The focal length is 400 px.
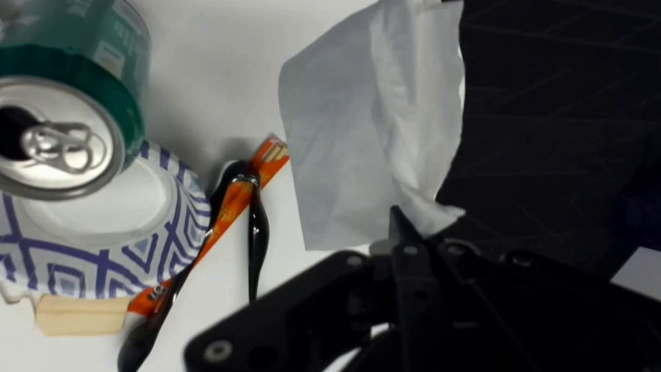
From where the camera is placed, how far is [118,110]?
0.16 meters

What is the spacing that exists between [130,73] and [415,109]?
12.3cm

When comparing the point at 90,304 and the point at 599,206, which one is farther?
the point at 599,206

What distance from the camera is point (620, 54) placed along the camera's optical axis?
137.6 centimetres

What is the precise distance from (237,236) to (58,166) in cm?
22.1

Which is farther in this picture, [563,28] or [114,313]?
[563,28]

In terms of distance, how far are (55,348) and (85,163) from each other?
0.33 m

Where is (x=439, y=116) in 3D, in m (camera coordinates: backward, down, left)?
(-0.147, -0.025, -0.040)

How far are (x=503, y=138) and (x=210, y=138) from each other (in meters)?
1.35

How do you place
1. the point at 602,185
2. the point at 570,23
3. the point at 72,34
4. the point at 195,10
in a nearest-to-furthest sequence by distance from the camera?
the point at 72,34, the point at 195,10, the point at 570,23, the point at 602,185

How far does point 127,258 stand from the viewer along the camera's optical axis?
0.32 m

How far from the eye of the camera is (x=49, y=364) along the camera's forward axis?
0.40 m

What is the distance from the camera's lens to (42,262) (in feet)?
0.96

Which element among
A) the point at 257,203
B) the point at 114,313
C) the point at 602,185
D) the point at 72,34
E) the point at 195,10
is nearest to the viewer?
the point at 72,34

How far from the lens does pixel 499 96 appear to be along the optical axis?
1319 millimetres

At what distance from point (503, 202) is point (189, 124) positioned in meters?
1.61

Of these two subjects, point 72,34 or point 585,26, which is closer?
point 72,34

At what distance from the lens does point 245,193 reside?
33.3 centimetres

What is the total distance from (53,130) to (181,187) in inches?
5.91

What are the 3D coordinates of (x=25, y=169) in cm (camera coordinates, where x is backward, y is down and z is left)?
(-15.5, -0.6, 11.6)

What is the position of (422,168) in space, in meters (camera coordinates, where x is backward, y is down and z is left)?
(-0.150, -0.006, -0.034)

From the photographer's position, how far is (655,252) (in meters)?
2.01

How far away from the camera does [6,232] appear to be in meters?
0.27
